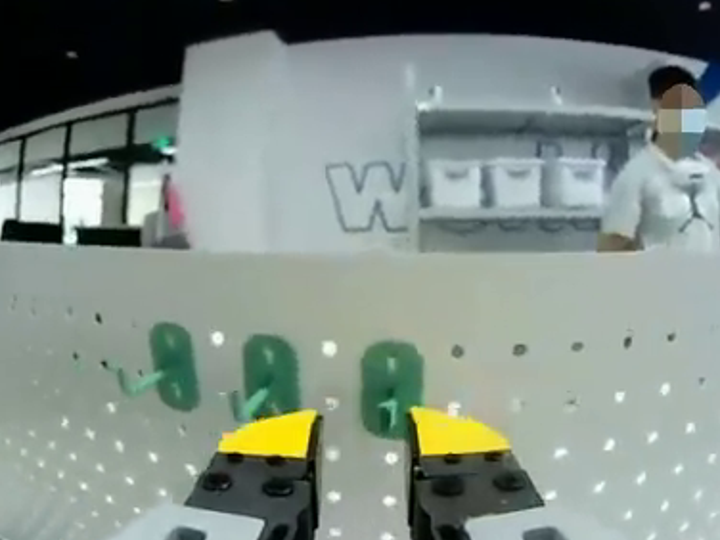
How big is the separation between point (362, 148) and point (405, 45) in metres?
0.84

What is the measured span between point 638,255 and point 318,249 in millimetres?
2683

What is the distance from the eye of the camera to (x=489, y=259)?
155 mm

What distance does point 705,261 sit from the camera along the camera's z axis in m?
0.14

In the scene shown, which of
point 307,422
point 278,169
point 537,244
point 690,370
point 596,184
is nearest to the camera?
point 307,422

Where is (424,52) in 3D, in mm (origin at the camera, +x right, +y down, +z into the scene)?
(462, -1540, 2574)

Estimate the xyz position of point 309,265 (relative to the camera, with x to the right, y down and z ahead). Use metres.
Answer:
(-0.021, -0.002, 0.164)

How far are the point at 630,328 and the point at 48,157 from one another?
538.3 centimetres

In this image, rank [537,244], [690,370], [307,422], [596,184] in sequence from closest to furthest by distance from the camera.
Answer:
[307,422], [690,370], [596,184], [537,244]

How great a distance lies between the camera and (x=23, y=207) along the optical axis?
375.8 cm

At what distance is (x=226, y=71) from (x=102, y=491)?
300.8 centimetres

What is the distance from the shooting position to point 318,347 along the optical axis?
0.17m

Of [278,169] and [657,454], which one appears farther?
[278,169]

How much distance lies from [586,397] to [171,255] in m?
0.20

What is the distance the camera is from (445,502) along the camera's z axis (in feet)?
0.23

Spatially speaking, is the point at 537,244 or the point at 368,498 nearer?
the point at 368,498

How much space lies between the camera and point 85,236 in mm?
3284

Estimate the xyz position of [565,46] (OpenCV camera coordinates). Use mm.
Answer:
(1535, -1604, 2383)

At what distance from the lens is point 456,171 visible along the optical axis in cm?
197.1

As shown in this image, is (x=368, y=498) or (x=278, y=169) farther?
(x=278, y=169)

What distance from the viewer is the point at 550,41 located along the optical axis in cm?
240.6

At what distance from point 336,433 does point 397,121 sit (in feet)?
8.92

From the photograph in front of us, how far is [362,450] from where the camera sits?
0.17 meters
